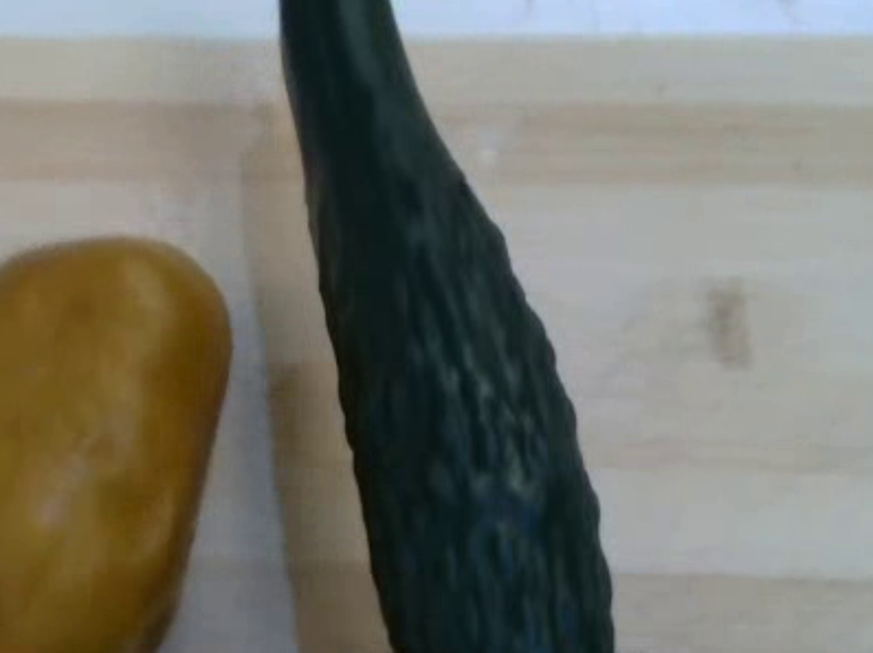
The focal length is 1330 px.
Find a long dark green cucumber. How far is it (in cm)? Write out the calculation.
Pixel: (465, 458)
Opposite edges: (354, 476), (576, 435)
Size in the image = sqrt((576 - 354)**2 + (476 - 435)**2) = 226 px
Physical size ~ 2.9 cm
Distance from the camera = focal length * physical size / size in the image = 1330 * 2.9 / 226 = 17.1 cm
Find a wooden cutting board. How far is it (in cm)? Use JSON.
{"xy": [794, 414], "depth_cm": 28.7}
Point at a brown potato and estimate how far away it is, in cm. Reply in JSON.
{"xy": [49, 462], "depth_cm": 23.4}
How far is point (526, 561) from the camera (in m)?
0.162
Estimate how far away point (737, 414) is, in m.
0.287
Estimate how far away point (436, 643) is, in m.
0.162
